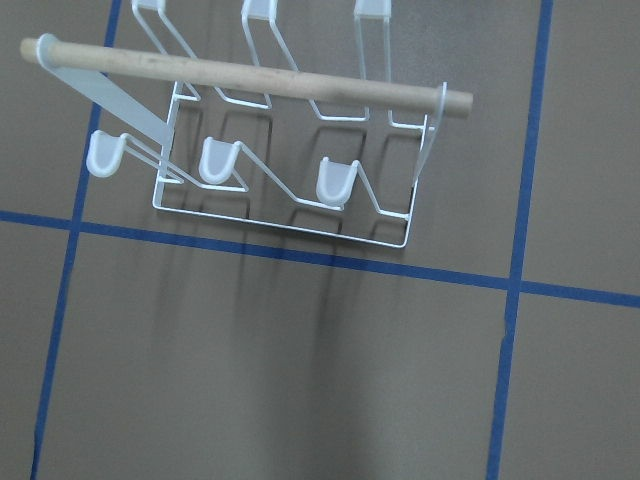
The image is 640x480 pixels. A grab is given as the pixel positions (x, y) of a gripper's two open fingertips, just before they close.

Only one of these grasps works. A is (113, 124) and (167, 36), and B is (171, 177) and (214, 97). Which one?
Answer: A

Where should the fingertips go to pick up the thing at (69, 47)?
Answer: [[183, 129], [219, 47]]

